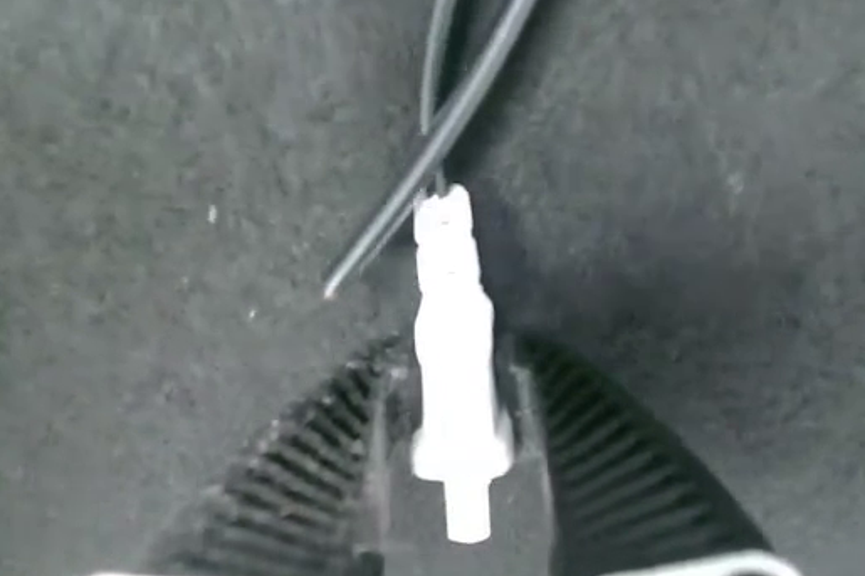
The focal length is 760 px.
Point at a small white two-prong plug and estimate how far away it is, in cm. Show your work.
Pixel: (452, 377)
Edges: (462, 187), (462, 543)
Span in pixels = 543 − 187 = 356 px
True span ≈ 5.7 cm
Distance from the camera = focal length × true span ÷ span in pixels = 760 × 5.7 ÷ 356 = 12.2 cm
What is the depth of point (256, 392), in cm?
13.5
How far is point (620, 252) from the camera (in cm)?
11.5
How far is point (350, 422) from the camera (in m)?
0.104
